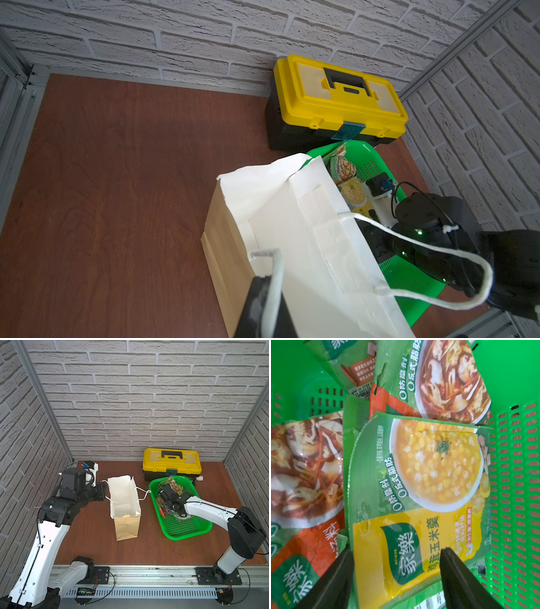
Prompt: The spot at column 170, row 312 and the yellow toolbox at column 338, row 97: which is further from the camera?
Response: The yellow toolbox at column 338, row 97.

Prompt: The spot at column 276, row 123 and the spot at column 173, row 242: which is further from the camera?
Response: The spot at column 276, row 123.

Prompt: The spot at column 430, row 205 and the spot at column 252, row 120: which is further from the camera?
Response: The spot at column 252, row 120.

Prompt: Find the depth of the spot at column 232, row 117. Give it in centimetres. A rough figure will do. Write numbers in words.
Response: Fifty-five centimetres.

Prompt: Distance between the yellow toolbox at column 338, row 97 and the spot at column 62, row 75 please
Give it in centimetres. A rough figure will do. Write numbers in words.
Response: Sixty-five centimetres.

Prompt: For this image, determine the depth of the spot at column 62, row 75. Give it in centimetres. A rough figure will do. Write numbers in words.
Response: Forty-five centimetres.

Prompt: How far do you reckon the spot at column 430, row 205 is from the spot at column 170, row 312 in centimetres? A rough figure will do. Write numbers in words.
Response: Forty-five centimetres.

